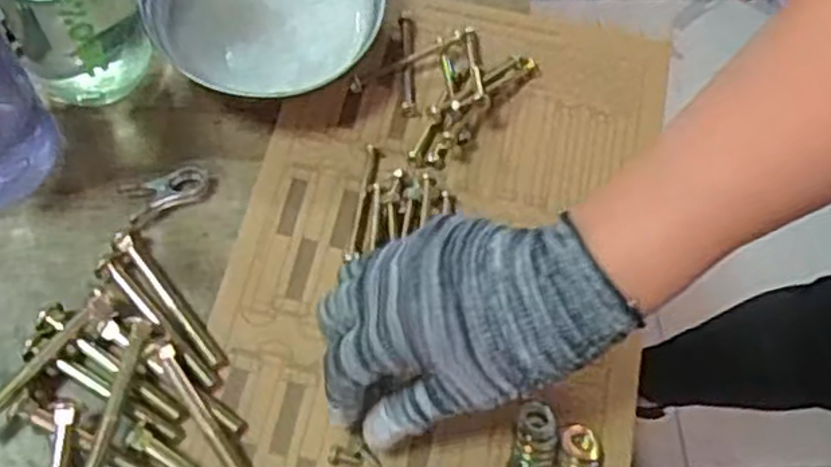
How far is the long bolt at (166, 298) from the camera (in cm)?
46.2
